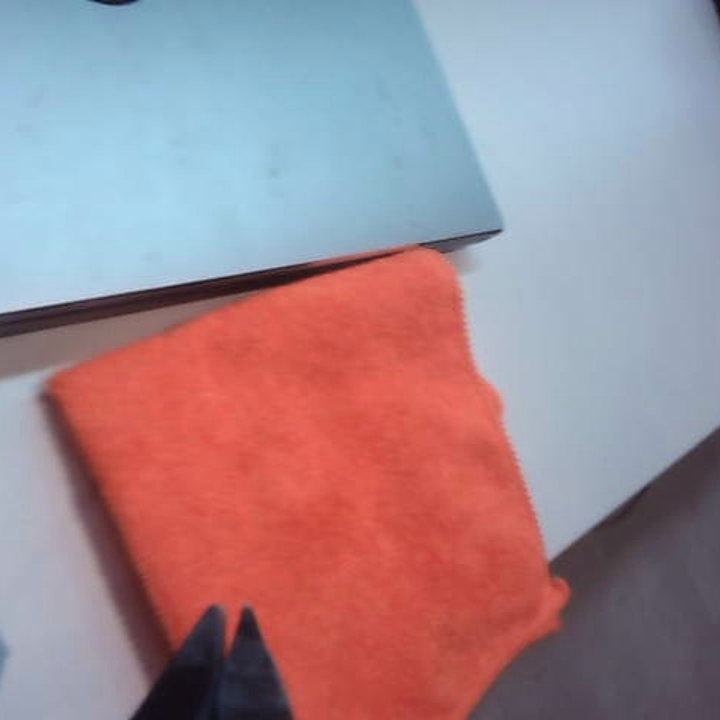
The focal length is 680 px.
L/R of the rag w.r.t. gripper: Right
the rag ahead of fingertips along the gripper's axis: 10.7 centimetres
